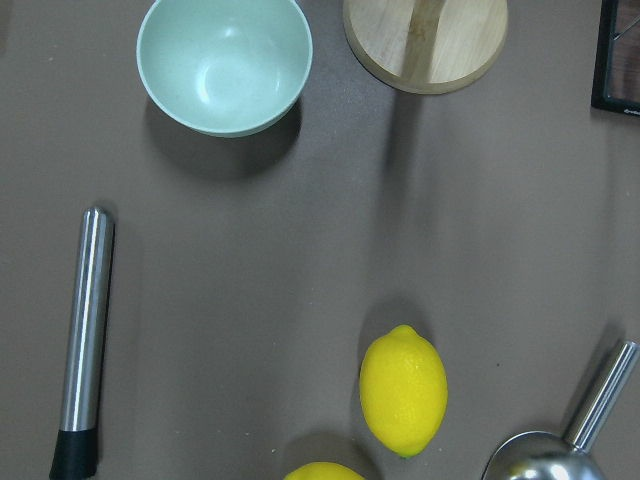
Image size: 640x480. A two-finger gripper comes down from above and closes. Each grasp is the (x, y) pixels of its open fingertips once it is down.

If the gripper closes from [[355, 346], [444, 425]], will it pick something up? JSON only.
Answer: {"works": true}

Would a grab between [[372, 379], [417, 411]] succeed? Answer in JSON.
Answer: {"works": false, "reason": "too_narrow"}

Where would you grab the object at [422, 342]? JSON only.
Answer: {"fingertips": [[360, 433], [437, 339]]}

